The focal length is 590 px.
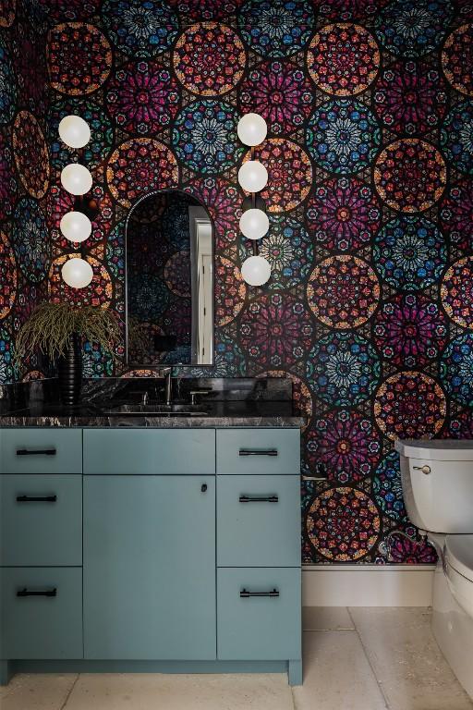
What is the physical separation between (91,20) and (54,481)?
6.56 feet

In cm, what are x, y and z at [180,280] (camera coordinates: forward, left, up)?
(264, 25, 33)

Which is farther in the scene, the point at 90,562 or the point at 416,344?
the point at 416,344

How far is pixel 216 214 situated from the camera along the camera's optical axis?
266cm

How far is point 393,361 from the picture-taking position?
2.63m

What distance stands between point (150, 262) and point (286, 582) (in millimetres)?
1453

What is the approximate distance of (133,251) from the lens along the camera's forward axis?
264 cm

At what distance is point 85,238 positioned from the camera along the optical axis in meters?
2.56

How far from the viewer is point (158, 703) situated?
6.40 ft

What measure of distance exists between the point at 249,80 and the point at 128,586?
7.06ft

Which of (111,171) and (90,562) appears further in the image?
(111,171)

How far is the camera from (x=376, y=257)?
2.63 meters

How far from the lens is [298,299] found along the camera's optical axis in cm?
265

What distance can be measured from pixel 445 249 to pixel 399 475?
3.37ft

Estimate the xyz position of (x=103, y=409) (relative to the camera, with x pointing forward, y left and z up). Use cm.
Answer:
(235, 53, -21)

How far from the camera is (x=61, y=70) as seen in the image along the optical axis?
2.64 m

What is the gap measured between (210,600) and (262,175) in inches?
67.0

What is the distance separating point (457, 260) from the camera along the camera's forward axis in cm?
262

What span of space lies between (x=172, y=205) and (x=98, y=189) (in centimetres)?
34

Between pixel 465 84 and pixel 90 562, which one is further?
pixel 465 84

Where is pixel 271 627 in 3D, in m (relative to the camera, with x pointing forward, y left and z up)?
(2.03, -0.12, -0.93)
